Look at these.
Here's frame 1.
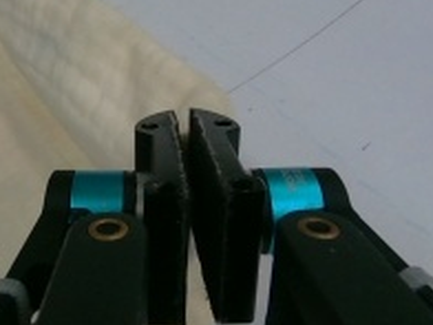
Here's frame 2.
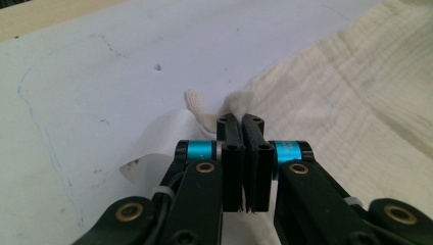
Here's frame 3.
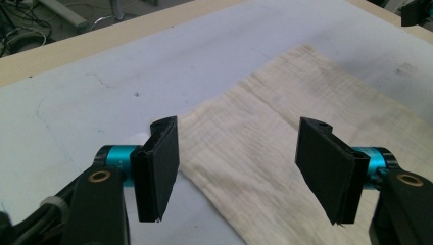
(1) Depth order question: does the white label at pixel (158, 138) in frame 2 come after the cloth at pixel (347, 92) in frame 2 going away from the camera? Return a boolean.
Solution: False
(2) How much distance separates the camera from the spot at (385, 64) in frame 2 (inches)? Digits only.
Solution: 8.1
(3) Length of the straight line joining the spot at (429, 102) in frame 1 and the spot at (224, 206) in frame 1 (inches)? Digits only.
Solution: 6.3
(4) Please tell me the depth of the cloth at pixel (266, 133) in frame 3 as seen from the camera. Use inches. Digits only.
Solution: 9.9
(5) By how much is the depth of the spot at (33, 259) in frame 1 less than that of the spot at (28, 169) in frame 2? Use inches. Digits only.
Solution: 2.4
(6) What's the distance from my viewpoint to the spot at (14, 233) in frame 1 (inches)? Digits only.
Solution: 7.1
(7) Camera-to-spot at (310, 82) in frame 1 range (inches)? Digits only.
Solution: 8.6
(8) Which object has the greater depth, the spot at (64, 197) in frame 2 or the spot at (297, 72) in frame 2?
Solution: spot at (297, 72) in frame 2
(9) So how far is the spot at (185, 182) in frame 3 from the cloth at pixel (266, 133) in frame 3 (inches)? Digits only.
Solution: 4.2
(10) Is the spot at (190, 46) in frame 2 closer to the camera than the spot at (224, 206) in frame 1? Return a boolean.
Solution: False
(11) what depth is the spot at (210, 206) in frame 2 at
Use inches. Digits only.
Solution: 2.2
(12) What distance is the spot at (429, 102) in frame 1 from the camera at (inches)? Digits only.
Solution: 8.4
